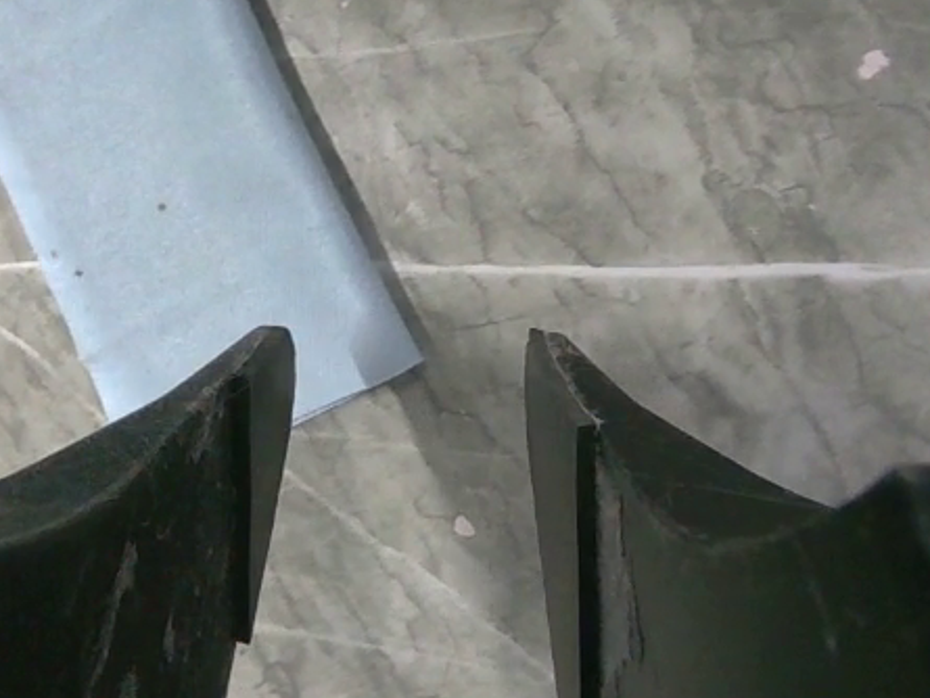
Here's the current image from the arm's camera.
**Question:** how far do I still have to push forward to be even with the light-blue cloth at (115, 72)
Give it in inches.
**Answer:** 2.4

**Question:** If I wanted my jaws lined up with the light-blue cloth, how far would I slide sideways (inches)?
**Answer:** 2.4 left

